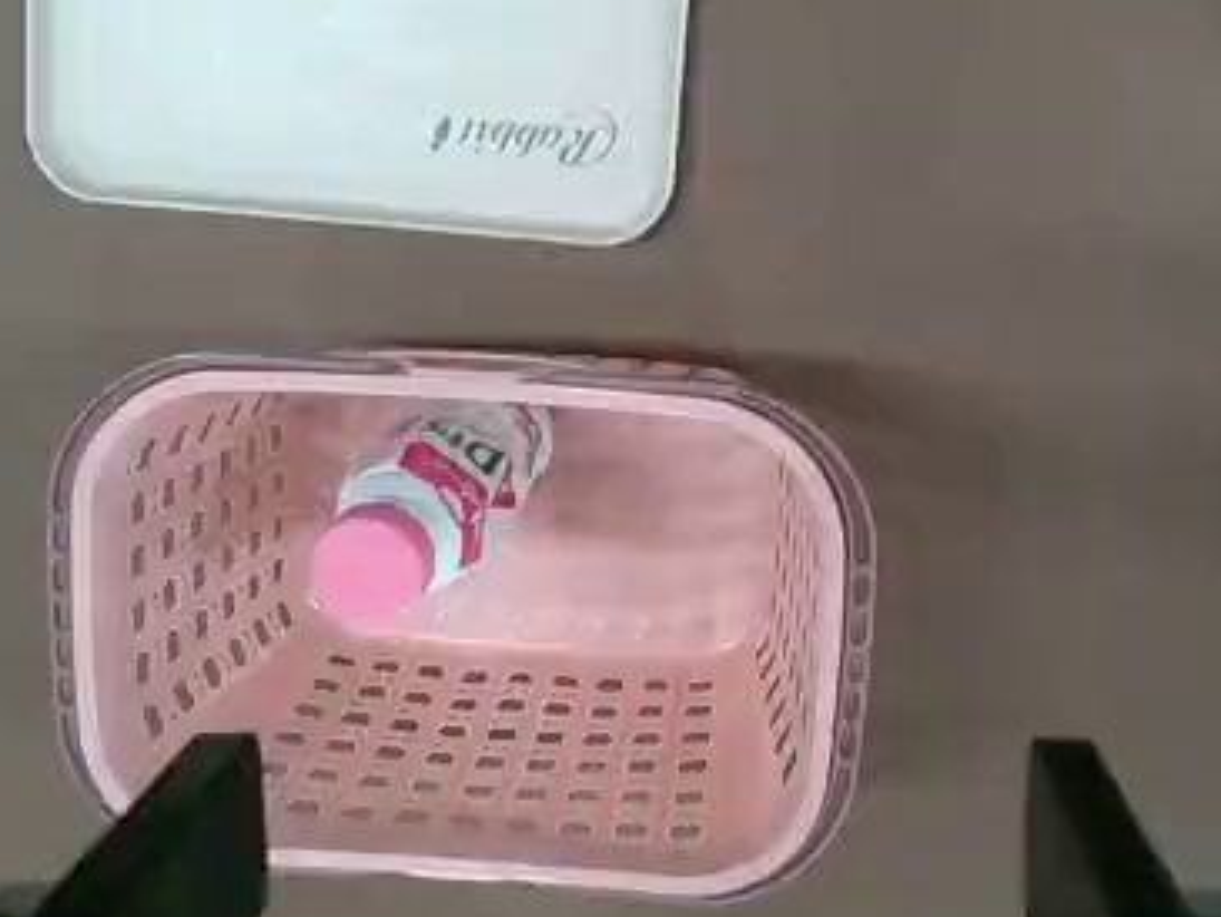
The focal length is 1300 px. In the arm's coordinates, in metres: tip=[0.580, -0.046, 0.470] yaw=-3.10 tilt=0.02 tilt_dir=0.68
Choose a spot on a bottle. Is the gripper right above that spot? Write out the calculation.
Bottle: pixel (423, 503)
Going straight down, the gripper lands at: (736, 306)
Error right in the image ≈ -0.107 m
Error up in the image ≈ -0.050 m
Image right, in the arm's axes = (cos(yaw), sin(yaw)) = (cos(-3.10), sin(-3.10)) = (-0.999, -0.042)
Image up, in the arm's axes = (-sin(yaw), cos(yaw)) = (0.042, -0.999)
Move = error right · image right + error up · image up = -0.107 · (-0.999, -0.042) + (-0.050) · (0.042, -0.999) = (0.105, 0.054) m
Goal = tip + move = (0.580, -0.046) + (0.105, 0.054) = (0.685, 0.008) m
Distance to move = √(0.105² + 0.054²) = 0.118 m
Lined up (within 0.02 m)? 0.118 ≥ 0.02, so no
